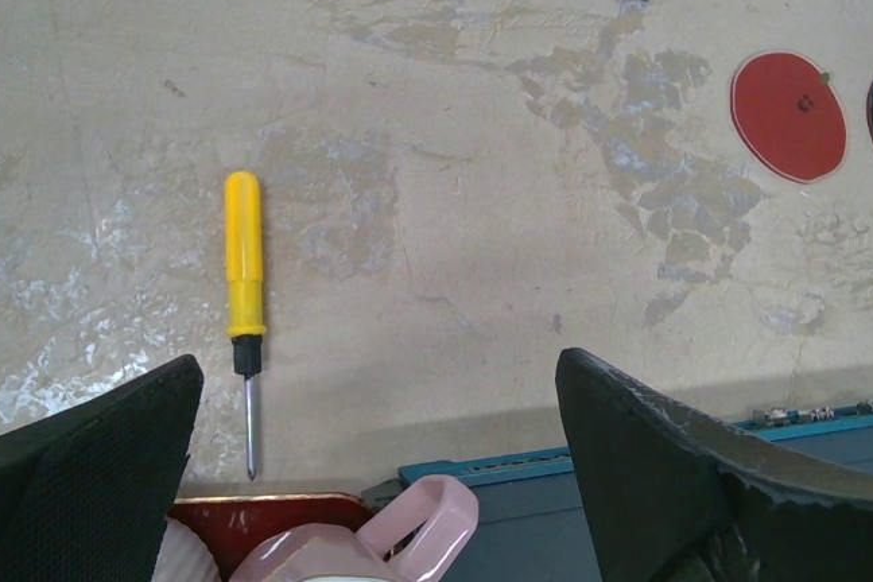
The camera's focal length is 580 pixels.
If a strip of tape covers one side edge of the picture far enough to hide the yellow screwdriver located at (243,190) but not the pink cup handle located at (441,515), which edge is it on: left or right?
left

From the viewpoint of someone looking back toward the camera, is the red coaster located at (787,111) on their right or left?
left

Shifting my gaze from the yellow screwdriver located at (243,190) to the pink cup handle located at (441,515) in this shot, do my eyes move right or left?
right

